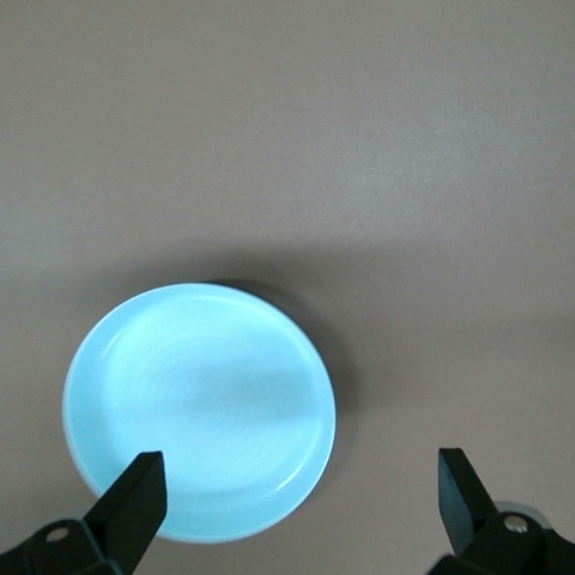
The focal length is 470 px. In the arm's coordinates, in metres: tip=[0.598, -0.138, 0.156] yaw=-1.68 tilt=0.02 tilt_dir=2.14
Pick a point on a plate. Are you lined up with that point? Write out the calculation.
Plate: pixel (198, 374)
Spot straight below the gripper: (318, 343)
Error right in the image ≈ -0.086 m
Error up in the image ≈ -0.022 m
Image right, in the arm's axes = (cos(yaw), sin(yaw)) = (cos(-1.68), sin(-1.68)) = (-0.109, -0.994)
Image up, in the arm's axes = (-sin(yaw), cos(yaw)) = (0.994, -0.109)
Move = error right × image right + error up × image up = -0.086 × (-0.109, -0.994) + (-0.022) × (0.994, -0.109) = (-0.012, 0.088) m
Goal = tip + move = (0.598, -0.138) + (-0.012, 0.088) = (0.586, -0.050) m
Distance to move = √((-0.012)² + 0.088²) = 0.089 m
Lined up (within 0.02 m)? 0.089 ≥ 0.02, so no
